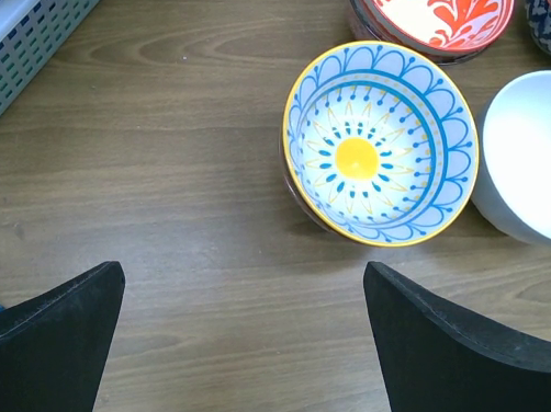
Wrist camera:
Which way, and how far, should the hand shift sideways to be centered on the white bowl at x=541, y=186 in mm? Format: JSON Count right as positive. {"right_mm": 210}
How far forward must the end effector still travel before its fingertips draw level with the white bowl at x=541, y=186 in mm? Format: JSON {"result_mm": 134}
